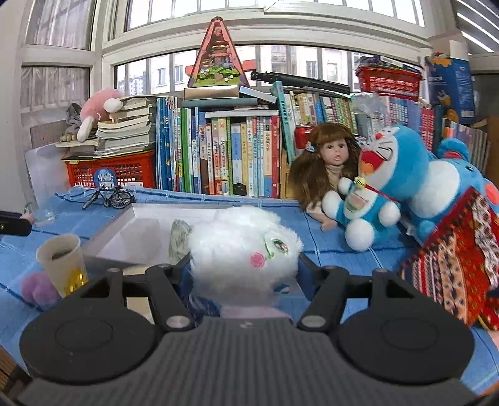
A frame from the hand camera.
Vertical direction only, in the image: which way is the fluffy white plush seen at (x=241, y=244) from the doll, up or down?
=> Down.
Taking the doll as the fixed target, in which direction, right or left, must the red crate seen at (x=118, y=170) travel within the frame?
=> Right.
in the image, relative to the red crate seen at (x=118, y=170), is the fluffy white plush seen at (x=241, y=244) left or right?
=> Right.
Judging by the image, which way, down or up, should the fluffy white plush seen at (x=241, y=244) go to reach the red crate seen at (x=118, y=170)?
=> Up.
